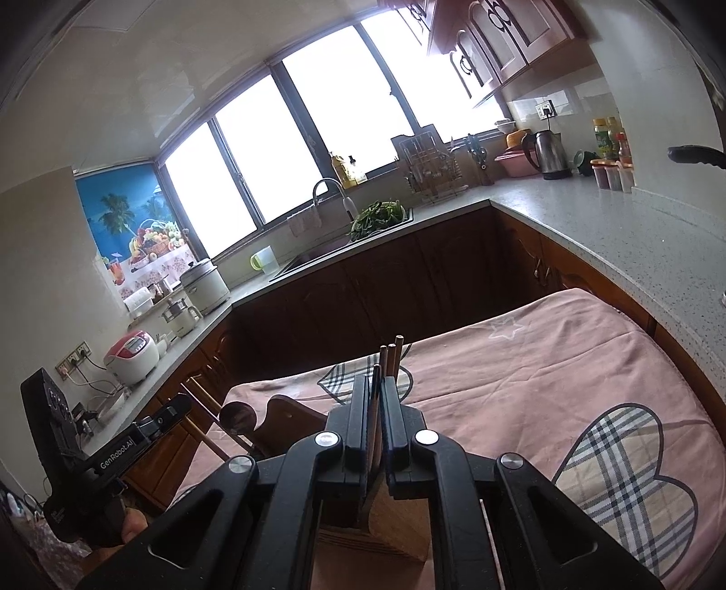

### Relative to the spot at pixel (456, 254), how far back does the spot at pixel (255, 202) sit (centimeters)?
75.5 cm

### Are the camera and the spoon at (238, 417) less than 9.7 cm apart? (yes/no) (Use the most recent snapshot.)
no

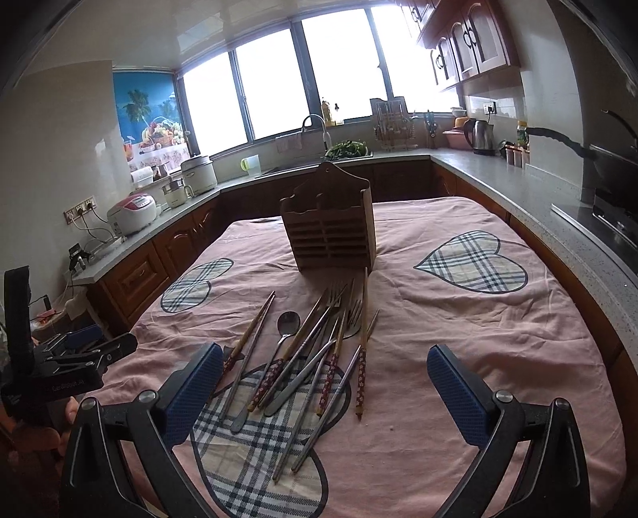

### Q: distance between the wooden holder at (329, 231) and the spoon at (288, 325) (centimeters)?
16.7 cm

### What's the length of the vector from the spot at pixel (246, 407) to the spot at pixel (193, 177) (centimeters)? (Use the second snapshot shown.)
181.5 cm

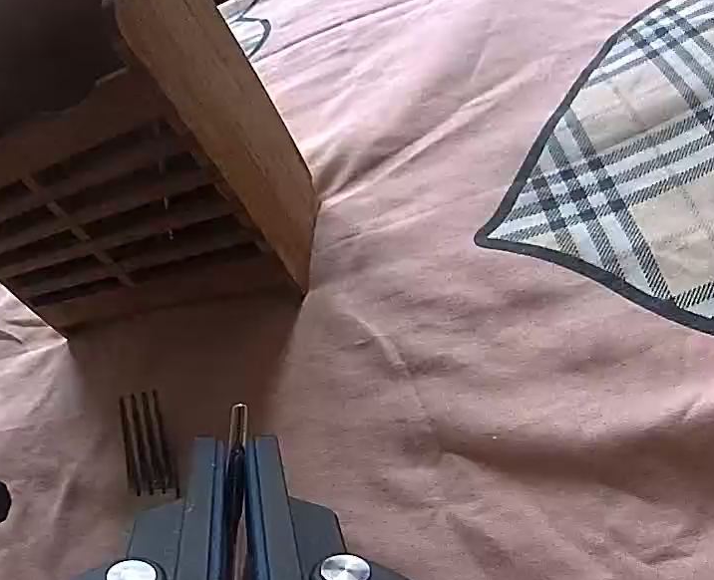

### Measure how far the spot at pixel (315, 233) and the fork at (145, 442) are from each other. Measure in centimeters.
11.4 cm

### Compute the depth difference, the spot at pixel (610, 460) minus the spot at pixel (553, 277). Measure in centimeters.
-4.7 cm

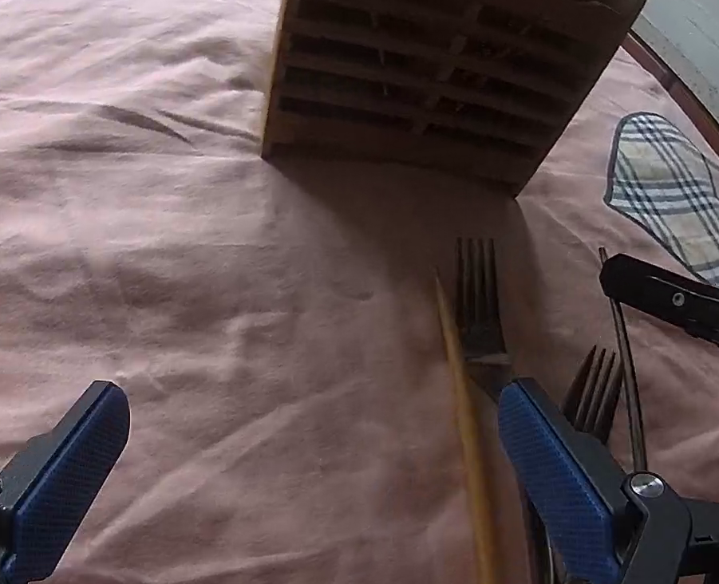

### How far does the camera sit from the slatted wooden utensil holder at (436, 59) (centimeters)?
18.1 cm

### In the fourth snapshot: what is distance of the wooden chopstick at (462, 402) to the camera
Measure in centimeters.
17.2 cm

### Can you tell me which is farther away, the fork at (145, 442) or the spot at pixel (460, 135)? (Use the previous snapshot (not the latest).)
the spot at pixel (460, 135)

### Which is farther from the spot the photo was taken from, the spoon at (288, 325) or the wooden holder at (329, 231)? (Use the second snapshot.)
the wooden holder

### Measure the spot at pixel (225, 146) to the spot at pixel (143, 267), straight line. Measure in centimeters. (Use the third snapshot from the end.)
169.0 cm

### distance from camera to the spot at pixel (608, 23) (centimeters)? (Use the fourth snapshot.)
16.7 cm

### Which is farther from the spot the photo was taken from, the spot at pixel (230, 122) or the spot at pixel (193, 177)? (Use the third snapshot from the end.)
the spot at pixel (230, 122)

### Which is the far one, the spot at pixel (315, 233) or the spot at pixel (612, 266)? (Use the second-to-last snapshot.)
the spot at pixel (315, 233)

